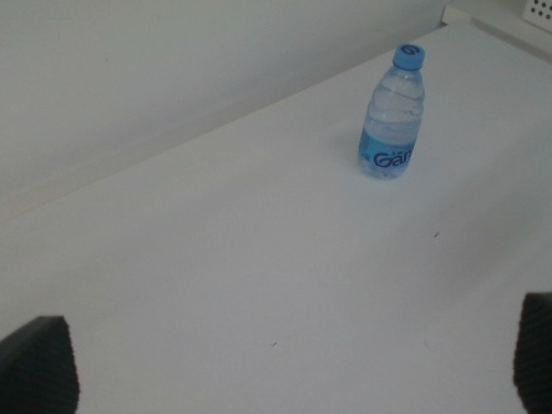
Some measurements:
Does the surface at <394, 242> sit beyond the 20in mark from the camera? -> Yes.
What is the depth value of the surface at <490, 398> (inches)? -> 19.3
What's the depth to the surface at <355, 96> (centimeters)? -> 77.8
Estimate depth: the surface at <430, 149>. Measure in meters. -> 0.702
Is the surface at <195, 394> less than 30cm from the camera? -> No.
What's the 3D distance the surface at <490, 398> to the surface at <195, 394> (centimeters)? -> 25.6
